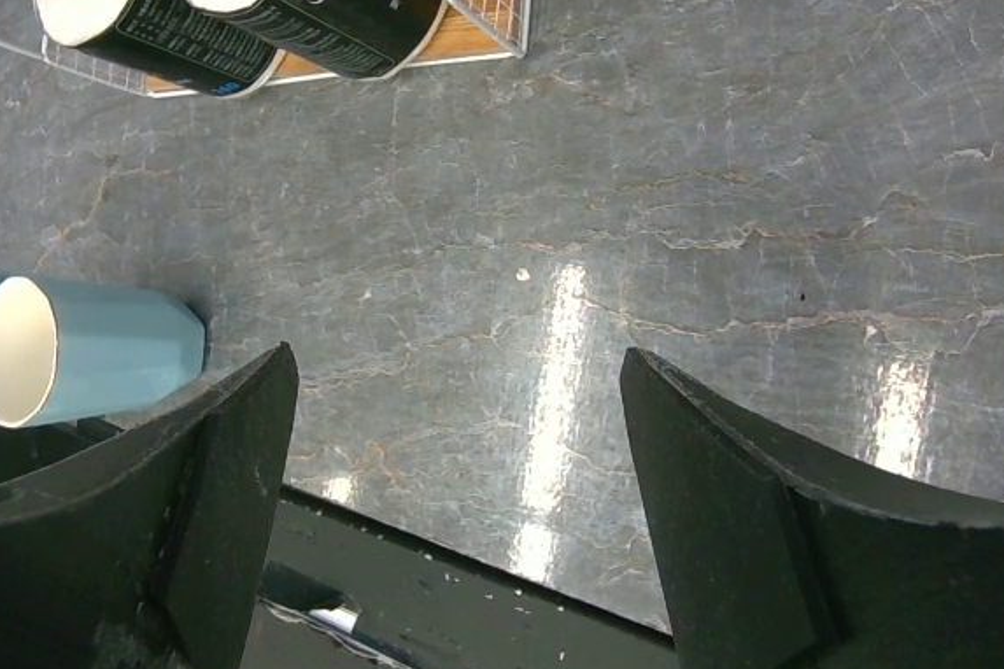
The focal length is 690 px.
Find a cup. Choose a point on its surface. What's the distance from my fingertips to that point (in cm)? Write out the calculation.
Where the fingertips would meet: pixel (457, 363), depth: about 14.9 cm
Cup: pixel (86, 354), depth: about 36.9 cm
Ahead = object depth - fingertip depth = 36.9 - 14.9 = 22.0 cm
Right of the fingertips: about -20.4 cm
Down from the fingertips: about 2.7 cm
Distance = sqrt(ahead^2 + right^2 + down^2) = sqrt(22.0^2 + (-20.4)^2 + 2.7^2) = 30.1 cm
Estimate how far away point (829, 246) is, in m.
0.289
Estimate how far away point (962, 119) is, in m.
0.270
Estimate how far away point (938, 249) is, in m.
0.271
